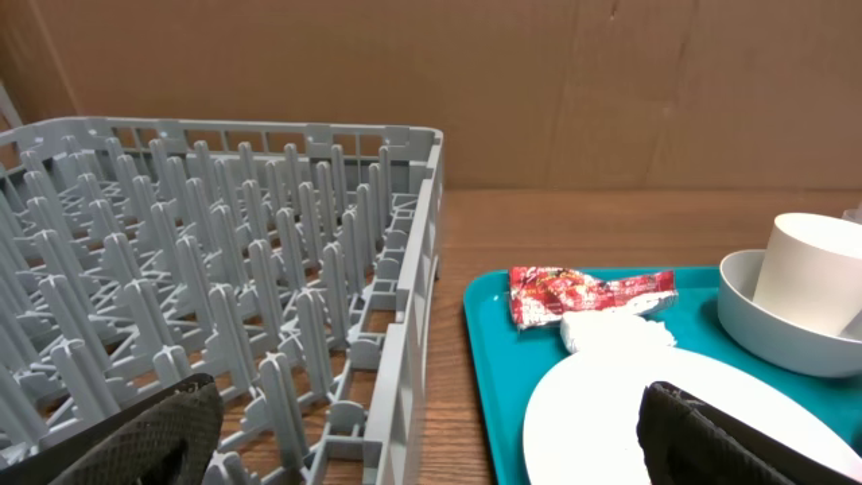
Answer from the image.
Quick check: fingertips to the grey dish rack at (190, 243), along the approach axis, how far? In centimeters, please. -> 20.4
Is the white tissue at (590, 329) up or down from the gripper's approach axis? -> down
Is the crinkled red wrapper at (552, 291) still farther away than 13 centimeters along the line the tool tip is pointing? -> Yes.
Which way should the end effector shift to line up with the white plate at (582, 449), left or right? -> right
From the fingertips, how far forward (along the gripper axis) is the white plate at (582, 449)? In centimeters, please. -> 10.6
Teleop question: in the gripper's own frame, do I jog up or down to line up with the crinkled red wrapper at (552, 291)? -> down
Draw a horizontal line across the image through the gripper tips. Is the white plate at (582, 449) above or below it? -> Below.
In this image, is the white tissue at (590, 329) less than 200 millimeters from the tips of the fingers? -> No.
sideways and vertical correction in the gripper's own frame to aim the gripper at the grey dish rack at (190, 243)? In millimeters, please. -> left by 169, down by 62
